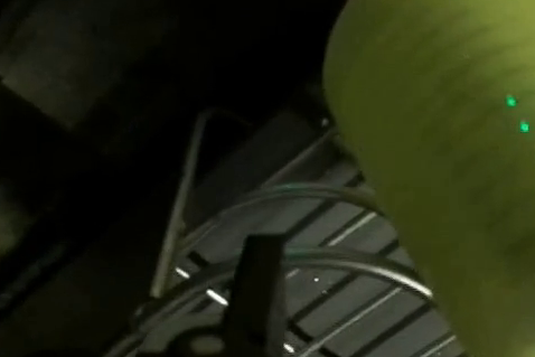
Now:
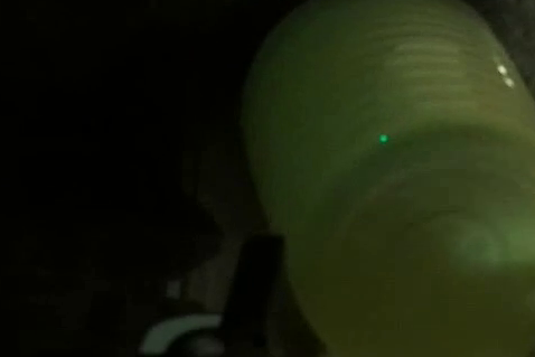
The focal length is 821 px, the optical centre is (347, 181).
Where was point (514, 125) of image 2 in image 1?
moved
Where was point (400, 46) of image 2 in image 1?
moved
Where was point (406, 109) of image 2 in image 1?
moved
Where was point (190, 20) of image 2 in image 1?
out of view
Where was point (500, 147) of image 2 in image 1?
moved
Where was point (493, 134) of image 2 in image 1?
moved
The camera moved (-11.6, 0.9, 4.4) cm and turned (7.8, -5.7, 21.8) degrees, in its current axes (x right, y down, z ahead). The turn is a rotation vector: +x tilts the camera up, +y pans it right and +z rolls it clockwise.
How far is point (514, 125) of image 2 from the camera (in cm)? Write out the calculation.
In image 1: it moved, so can't triangulate
Estimated depth ≈ 15.1 cm
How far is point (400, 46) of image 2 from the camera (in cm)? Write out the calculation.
In image 1: it moved, so can't triangulate
Estimated depth ≈ 17.2 cm
